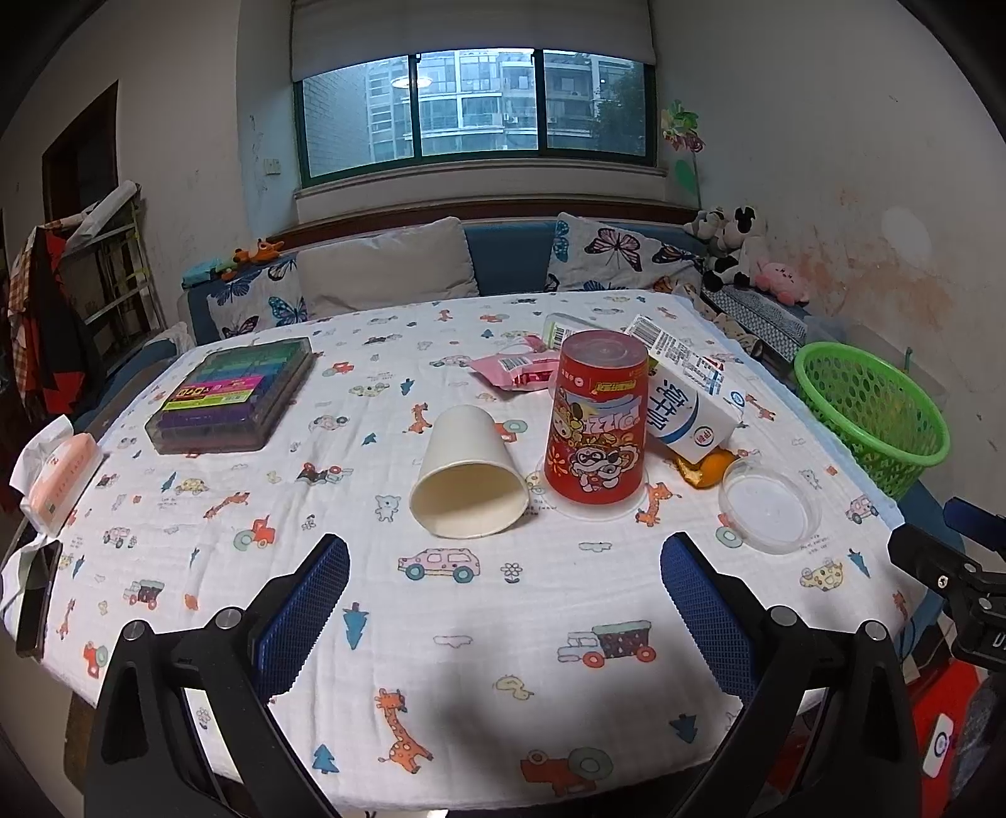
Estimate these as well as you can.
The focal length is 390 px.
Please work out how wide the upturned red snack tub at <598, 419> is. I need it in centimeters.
About 6.2 cm across.
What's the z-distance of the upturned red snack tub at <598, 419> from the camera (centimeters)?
23.0 cm.
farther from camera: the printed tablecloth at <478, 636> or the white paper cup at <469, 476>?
The white paper cup, by depth.
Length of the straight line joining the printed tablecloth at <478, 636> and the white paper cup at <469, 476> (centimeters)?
About 10.5 cm, straight-line.
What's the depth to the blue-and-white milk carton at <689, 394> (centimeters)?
Approximately 24.6 cm.
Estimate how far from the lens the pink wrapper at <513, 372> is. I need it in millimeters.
Approximately 389 mm.
